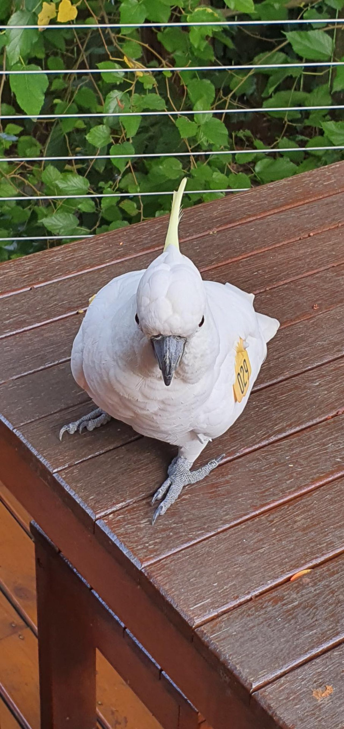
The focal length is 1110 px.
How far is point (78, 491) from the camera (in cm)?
131.3
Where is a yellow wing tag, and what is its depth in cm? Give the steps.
Location: (241, 372)
Edge pixels: (240, 337), (240, 402)
Span in the image = 402 - 337 = 65 px
Physical span: about 7.9 cm
Distance = focal length * physical span / span in the image = 1110 * 7.9 / 65 = 134.9 cm
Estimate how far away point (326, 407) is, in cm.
144.2
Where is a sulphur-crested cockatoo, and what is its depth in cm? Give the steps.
Location: (171, 356)
Edge pixels: (154, 520), (183, 181)
Span in the image = sqrt((183 - 154)^2 + (520 - 181)^2) = 340 px
Physical span: about 38.1 cm
Distance = focal length * physical span / span in the image = 1110 * 38.1 / 340 = 124.4 cm
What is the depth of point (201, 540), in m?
1.26
